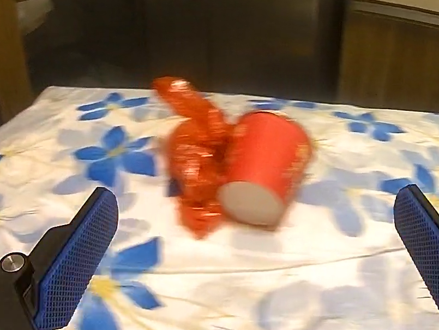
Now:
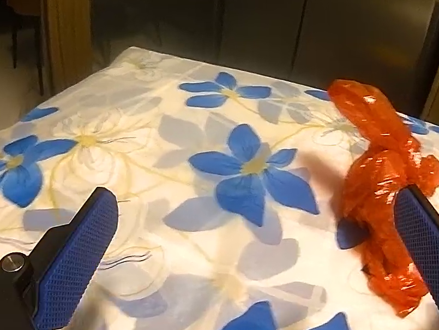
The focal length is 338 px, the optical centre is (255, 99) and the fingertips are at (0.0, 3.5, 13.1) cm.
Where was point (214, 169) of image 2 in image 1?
[88, 157]
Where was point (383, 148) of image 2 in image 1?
[188, 120]
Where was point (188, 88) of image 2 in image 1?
[83, 109]
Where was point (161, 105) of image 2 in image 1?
[61, 123]
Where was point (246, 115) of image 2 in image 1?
[120, 119]
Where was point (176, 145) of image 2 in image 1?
[66, 146]
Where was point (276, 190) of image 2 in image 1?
[128, 164]
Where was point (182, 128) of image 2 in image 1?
[73, 135]
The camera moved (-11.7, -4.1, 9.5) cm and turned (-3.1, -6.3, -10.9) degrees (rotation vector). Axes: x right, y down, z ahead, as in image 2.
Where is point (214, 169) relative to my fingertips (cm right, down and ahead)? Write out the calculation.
Same point in image 1: (88, 157)
Lens distortion: too large to triangulate
Estimated depth ~ 25.2 cm
Right of the camera ~ -3.1 cm
Down from the camera ~ 5.4 cm
Offset = (right, down, depth) - fingertips = (-3.1, 5.4, 25.2) - (0.0, 3.5, 13.1) = (-3.1, 1.9, 12.1) cm
Would closing now pinch that exact spot? no
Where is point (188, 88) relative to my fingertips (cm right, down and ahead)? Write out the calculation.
Same point in image 1: (83, 109)
Lens distortion: too large to triangulate
Estimated depth ~ 36.3 cm
Right of the camera = (x - centre x) * depth / focal length = (188 - 255) * 36.3 / 338 = -7.2 cm
Down from the camera = (y - centre y) * depth / focal length = (88 - 99) * 36.3 / 338 = -1.2 cm
Offset = (right, down, depth) - fingertips = (-7.2, -1.2, 36.3) - (0.0, 3.5, 13.1) = (-7.2, -4.7, 23.2) cm
Would closing now pinch that exact spot? no
